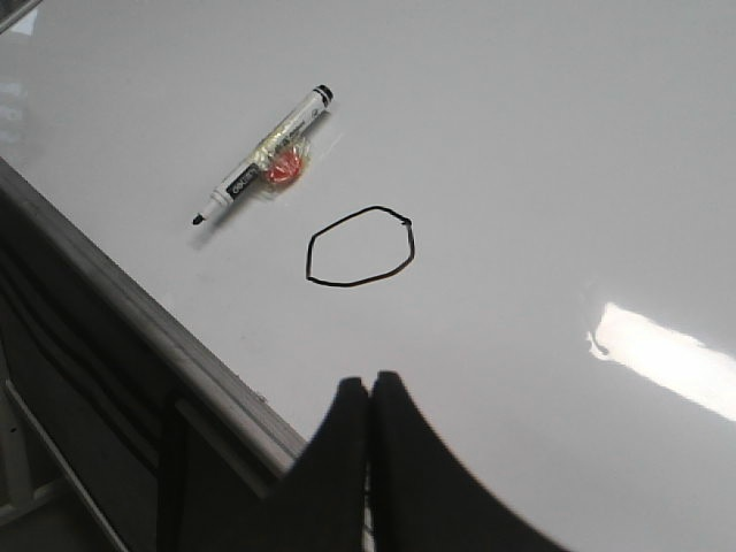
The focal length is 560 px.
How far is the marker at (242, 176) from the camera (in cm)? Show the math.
Real span ≈ 13.7 cm
Endpoints: (197, 224), (328, 88)
Span in pixels = √((328 - 197)² + (224 - 88)²) = 189 px
Distance from the camera = focal length × real span / span in pixels = 560 × 13.7 / 189 = 40.6 cm
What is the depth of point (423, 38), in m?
0.441
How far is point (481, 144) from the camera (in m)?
0.379
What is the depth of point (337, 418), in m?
0.094
